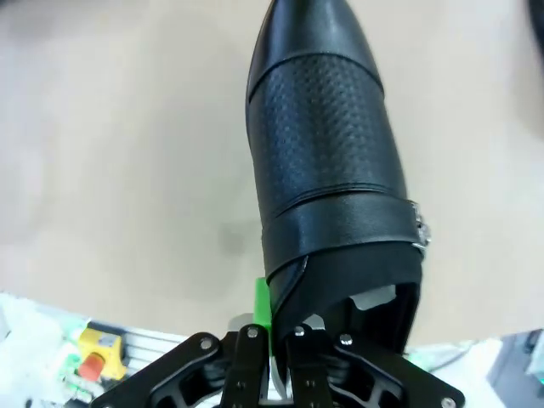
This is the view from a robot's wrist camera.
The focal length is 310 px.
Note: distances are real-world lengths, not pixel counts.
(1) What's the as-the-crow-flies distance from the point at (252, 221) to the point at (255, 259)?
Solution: roughly 3.8 centimeters
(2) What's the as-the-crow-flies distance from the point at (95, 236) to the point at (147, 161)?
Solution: roughly 10.2 centimeters
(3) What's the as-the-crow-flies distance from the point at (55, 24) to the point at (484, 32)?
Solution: roughly 47.1 centimeters
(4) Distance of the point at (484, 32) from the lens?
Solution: roughly 24.0 centimeters
